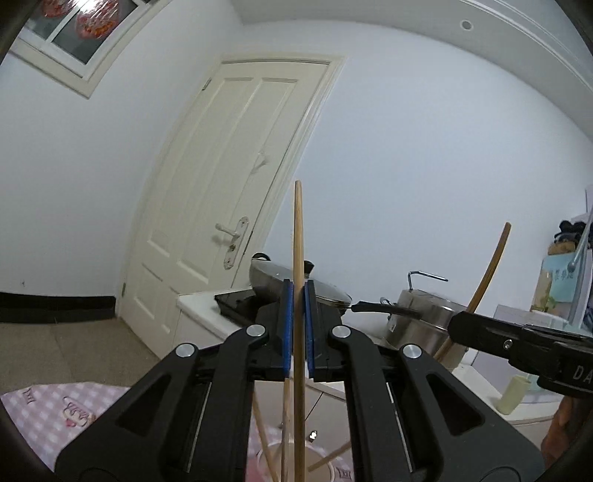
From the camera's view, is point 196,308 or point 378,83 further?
point 378,83

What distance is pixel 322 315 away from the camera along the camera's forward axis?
0.289 feet

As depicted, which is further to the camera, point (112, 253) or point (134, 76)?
point (112, 253)

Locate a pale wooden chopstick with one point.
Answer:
[297, 230]

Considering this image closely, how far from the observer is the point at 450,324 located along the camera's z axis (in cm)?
9.7

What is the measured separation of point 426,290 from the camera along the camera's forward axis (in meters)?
0.783

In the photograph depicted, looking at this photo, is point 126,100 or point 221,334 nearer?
point 221,334

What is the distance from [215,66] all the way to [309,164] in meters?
1.188

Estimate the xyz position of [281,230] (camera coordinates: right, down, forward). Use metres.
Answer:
(-0.073, 0.006, 0.980)

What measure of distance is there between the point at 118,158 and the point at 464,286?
190.8cm

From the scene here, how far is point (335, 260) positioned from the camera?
900 mm

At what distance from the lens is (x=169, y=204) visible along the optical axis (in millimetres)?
1191

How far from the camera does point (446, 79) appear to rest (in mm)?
879

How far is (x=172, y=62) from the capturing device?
1.043 m

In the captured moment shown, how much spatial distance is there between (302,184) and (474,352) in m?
1.094

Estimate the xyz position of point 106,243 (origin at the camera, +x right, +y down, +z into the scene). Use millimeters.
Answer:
(-1243, 92, 1106)

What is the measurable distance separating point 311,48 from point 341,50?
200 millimetres

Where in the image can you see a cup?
(312, 453)

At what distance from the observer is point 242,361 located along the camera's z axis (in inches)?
2.49
